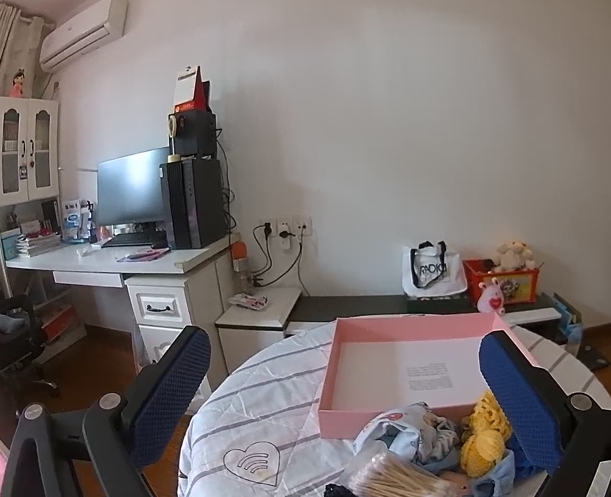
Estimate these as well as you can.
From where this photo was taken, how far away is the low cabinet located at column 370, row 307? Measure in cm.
Looks like 141.0 cm.
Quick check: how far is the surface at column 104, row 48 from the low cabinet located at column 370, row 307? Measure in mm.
approx 2427 mm
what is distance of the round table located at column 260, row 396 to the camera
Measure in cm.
It's about 34.1 cm away.
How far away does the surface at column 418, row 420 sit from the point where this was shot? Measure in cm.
The surface at column 418, row 420 sits about 17.9 cm away.
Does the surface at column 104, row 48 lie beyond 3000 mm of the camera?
No
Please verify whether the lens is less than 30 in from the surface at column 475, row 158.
No
